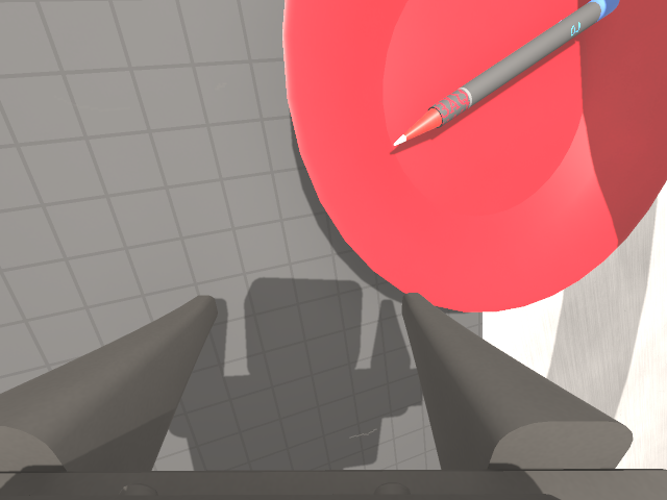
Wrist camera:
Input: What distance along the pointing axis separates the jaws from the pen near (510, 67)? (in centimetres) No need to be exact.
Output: About 4cm.
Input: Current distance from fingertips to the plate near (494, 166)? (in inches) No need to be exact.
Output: Around 4in to the plate near (494, 166).
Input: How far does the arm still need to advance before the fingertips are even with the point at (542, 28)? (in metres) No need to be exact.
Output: Something like 0.06m.
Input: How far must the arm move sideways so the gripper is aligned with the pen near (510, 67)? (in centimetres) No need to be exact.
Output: Should be 7cm to the right.
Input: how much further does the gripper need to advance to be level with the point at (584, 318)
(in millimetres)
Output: 61mm in the pointing direction.
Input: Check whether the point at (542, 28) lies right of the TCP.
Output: yes
